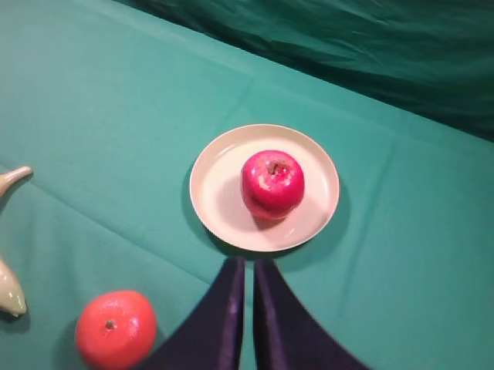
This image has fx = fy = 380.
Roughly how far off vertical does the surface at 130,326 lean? 66 deg
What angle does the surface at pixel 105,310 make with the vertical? 80 deg
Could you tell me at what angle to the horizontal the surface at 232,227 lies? 8 deg
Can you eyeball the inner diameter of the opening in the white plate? 176 mm
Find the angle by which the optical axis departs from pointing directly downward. 31 deg
